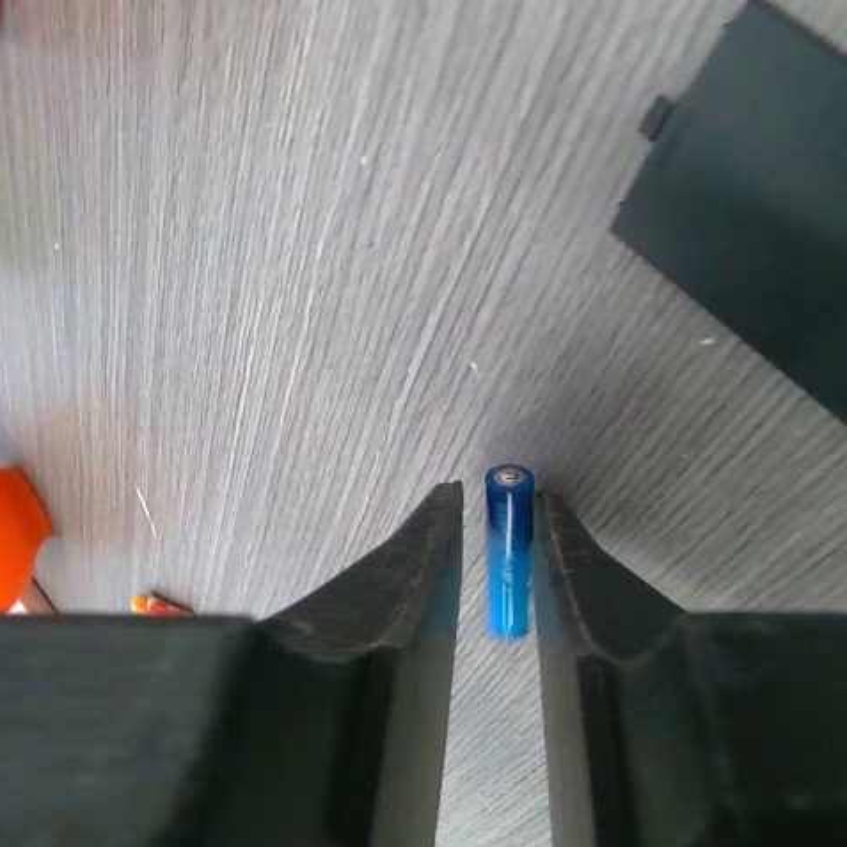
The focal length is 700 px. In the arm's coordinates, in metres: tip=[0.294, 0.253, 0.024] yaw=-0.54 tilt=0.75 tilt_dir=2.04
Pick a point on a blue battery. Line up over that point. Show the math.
Blue battery: pixel (508, 480)
Where the gripper would land: (495, 509)
Error right in the picture: about 0.004 m
Error up in the picture: about 0.009 m
Picture right, in the arm's axes = (cos(yaw), sin(yaw)) = (cos(-0.54), sin(-0.54)) = (0.858, -0.514)
Picture up, in the arm's axes = (-sin(yaw), cos(yaw)) = (0.514, 0.858)
Move = error right * picture right + error up * picture up = 0.004 * (0.858, -0.514) + 0.009 * (0.514, 0.858) = (0.008, 0.006) m
Target = tip + move = (0.294, 0.253) + (0.008, 0.006) = (0.302, 0.259) m
Length of the move = sqrt(0.008^2 + 0.006^2) = 0.010 m
Lined up already (within 0.02 m)? 0.010 < 0.02, so yes
